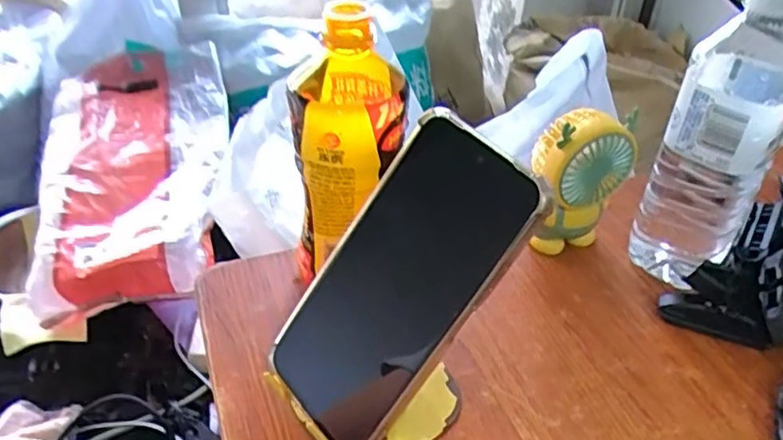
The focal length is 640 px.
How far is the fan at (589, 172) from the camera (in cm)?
46.1
